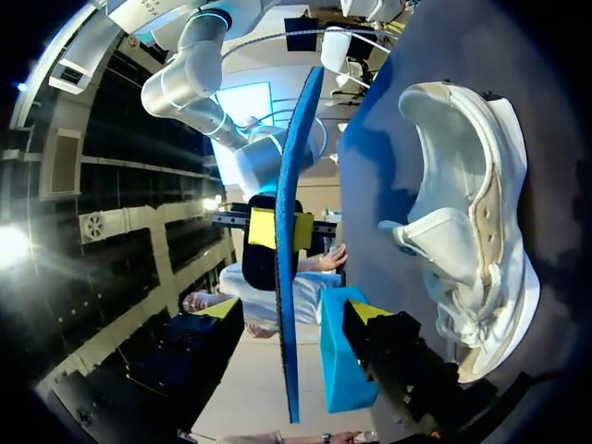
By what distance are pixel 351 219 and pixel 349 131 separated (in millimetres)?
361

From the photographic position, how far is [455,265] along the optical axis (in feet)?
0.268

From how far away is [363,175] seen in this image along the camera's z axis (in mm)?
593

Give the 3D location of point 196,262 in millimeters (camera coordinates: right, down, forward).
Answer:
(-2804, 1021, 5059)

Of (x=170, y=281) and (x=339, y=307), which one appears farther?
(x=170, y=281)

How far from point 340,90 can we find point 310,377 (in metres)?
2.911

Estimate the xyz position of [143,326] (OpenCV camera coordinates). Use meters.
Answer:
(-3.110, 2.075, 2.739)

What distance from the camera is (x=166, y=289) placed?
3.751 meters

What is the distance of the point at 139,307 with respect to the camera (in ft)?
9.213

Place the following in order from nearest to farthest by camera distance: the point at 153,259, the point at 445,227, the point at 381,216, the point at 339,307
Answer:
the point at 445,227
the point at 381,216
the point at 339,307
the point at 153,259

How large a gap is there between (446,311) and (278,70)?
2675 millimetres

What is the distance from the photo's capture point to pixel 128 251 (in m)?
2.821

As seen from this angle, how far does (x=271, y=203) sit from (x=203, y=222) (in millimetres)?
5955

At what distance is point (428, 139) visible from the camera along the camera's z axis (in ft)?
0.453

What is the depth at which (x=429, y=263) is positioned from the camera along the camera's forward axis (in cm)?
9.7

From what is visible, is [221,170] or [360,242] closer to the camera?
[360,242]

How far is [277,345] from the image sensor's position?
2255mm

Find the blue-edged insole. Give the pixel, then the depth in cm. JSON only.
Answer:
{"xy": [285, 231], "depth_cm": 9.1}
